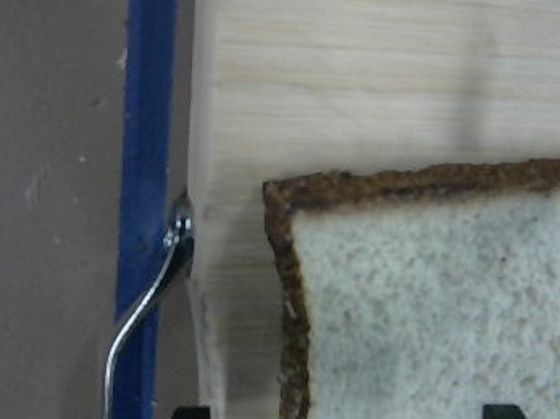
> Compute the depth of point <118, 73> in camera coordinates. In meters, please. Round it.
0.16 meters
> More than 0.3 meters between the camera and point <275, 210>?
no
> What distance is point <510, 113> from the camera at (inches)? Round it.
7 inches
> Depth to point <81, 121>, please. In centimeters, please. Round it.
16 centimeters
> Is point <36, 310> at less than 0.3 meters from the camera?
yes
